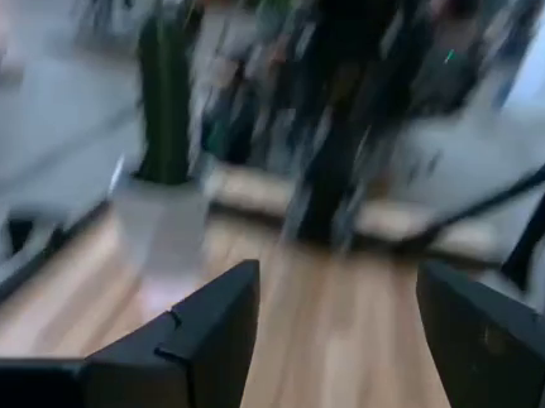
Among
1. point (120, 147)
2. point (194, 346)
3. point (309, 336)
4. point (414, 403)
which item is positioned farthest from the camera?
point (120, 147)

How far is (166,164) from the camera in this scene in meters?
0.560

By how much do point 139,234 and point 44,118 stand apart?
10.204ft

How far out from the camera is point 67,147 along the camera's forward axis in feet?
9.394

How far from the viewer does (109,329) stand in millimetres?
525

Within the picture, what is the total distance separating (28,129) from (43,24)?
2.979 metres

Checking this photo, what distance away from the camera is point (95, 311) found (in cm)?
54.7

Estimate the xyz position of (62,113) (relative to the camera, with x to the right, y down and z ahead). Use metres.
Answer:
(-1.621, -0.706, 3.329)

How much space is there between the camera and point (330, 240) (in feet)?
2.354

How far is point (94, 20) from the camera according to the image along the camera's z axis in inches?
213.13

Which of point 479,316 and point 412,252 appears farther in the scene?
point 412,252

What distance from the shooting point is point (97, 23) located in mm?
5408

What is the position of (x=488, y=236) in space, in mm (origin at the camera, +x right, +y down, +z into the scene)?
(438, 67, 789)

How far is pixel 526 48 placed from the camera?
418.9 cm

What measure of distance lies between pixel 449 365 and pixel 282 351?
46.7 cm

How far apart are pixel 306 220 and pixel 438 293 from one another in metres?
0.639

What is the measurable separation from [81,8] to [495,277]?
6179 millimetres

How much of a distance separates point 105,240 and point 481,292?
67.1cm

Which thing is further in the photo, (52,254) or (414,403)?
(52,254)

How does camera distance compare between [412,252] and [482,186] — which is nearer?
[412,252]

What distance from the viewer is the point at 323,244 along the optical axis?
28.48 inches

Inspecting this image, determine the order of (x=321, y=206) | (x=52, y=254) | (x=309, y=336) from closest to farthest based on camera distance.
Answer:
(x=309, y=336), (x=52, y=254), (x=321, y=206)

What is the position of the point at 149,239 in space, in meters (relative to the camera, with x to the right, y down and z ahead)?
(-0.166, 0.049, 0.574)
